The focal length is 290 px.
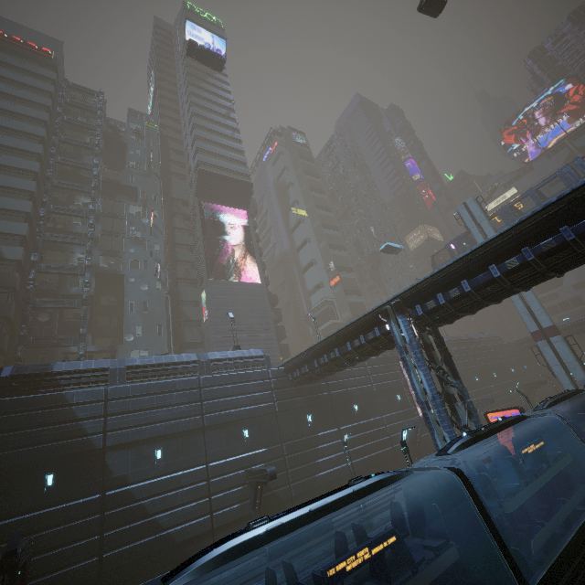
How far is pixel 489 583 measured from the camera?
7.11m

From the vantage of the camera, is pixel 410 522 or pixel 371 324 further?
pixel 371 324

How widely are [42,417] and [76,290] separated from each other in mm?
19685

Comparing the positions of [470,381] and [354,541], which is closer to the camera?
[354,541]

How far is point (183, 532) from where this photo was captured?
17656 millimetres

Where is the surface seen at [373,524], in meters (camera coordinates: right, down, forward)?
(5.37, 15.37, 19.41)

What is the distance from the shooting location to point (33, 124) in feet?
119

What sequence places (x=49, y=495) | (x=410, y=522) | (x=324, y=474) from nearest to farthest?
(x=410, y=522), (x=49, y=495), (x=324, y=474)

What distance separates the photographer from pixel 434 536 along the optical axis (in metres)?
7.21

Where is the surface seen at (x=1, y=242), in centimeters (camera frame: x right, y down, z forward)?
(-2846, -487, 2859)

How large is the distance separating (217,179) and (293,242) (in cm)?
2976

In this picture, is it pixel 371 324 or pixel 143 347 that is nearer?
pixel 371 324

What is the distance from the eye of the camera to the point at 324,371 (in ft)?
74.5

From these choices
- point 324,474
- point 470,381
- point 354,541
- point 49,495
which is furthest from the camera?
point 470,381

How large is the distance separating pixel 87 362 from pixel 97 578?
1181 centimetres

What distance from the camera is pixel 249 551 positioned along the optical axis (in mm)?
5352

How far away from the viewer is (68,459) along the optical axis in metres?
16.8

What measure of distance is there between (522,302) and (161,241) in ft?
147

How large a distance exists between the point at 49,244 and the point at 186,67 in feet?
148

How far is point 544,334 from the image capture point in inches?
1161

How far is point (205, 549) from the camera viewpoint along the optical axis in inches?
211

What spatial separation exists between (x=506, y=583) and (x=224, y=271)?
6302cm

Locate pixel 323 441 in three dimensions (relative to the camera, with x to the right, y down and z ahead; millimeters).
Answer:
(2632, 12767, 25141)
